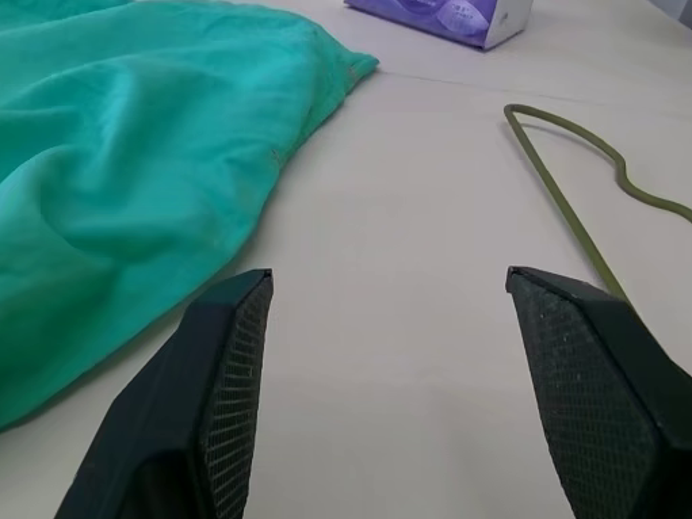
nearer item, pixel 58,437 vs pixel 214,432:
pixel 214,432
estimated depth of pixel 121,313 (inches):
5.7
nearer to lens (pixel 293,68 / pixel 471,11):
pixel 293,68
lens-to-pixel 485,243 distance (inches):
7.7
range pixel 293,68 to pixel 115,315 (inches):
6.2
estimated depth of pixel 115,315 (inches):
5.7
